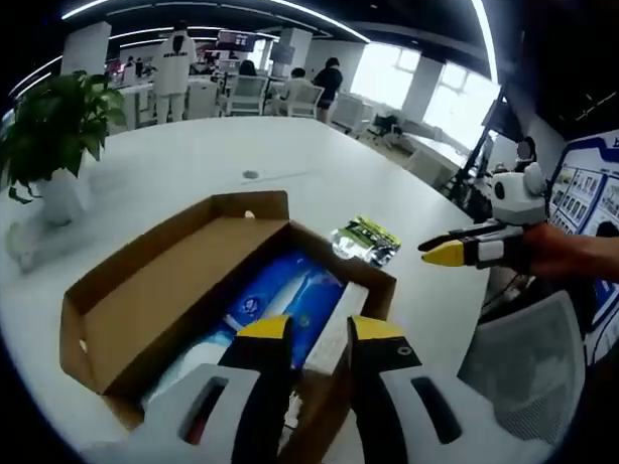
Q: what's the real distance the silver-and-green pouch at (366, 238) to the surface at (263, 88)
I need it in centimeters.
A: The distance is about 296.6 centimeters.
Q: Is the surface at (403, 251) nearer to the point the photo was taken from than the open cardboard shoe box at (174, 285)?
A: Nope
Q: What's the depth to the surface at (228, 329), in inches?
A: Maybe 7.3 inches.
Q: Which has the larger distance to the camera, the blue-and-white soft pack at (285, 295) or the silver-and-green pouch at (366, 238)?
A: The silver-and-green pouch is the more distant one.
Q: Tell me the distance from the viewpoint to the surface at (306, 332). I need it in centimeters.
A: Estimated at 20.4 centimeters.
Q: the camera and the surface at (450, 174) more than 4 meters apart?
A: Nope
